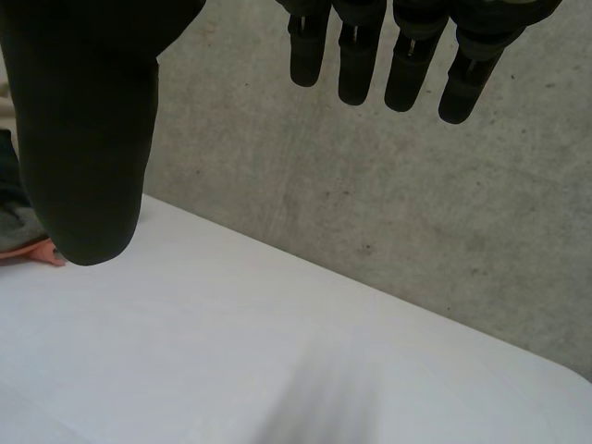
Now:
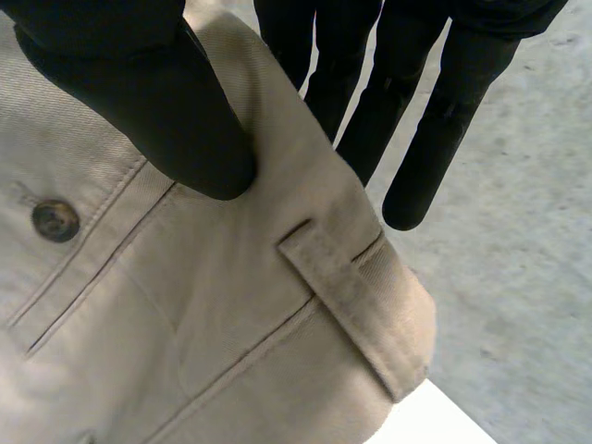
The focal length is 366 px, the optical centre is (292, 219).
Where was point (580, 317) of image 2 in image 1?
[538, 209]
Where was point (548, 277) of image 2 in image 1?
[501, 185]
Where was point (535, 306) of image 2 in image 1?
[500, 214]
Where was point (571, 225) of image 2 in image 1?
[504, 133]
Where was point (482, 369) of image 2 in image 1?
[476, 286]
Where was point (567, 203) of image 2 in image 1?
[494, 116]
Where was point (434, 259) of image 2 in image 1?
[402, 205]
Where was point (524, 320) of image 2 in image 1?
[495, 229]
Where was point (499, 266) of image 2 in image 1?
[459, 191]
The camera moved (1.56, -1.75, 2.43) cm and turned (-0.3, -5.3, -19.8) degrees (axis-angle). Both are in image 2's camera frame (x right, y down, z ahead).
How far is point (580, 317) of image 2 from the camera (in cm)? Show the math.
In image 1: (538, 209)
Lens distortion: small
With the camera's turn undone = (538, 209) rotated by (0.3, 5.3, 19.8) degrees = (578, 302)
Disparity in y = 302 - 317 = -15 px
Pixels from centre = 302 - 219 = 83 px
Depth = (focal length × move down - pixels from centre × move ahead) / disparity = (366 × (-1.75) - 83 × 2.43) / (-15) = (-640.5 - 201.69) / (-15) = -842.19 / (-15) = 56.1 cm
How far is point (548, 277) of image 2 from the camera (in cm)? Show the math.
In image 1: (501, 185)
Lens distortion: small
With the camera's turn undone = (501, 185) rotated by (0.3, 5.3, 19.8) degrees = (547, 264)
Disparity in y = 264 - 277 = -13 px
Pixels from centre = 264 - 219 = 45 px
Depth = (focal length × move down - pixels from centre × move ahead) / disparity = (366 × (-1.75) - 45 × 2.43) / (-13) = (-640.5 - 109.35) / (-13) = -749.85 / (-13) = 57.7 cm
